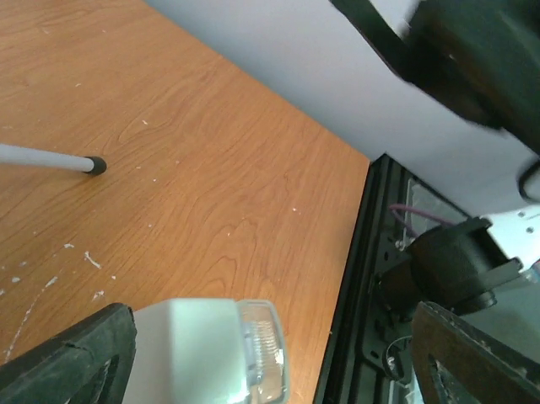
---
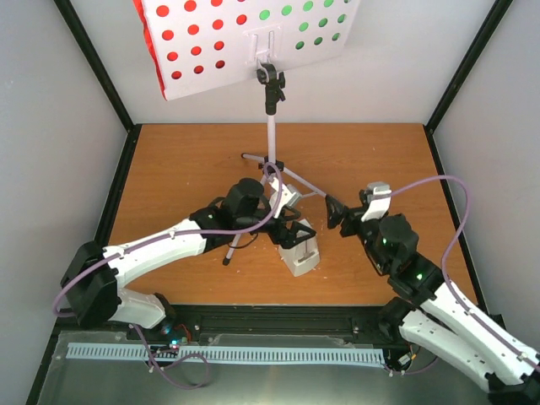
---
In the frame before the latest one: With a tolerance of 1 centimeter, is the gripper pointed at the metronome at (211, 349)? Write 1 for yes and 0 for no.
0
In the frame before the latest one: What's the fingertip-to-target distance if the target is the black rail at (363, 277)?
around 35.7 centimeters
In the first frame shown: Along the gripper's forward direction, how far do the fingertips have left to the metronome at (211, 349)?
around 0.5 centimeters
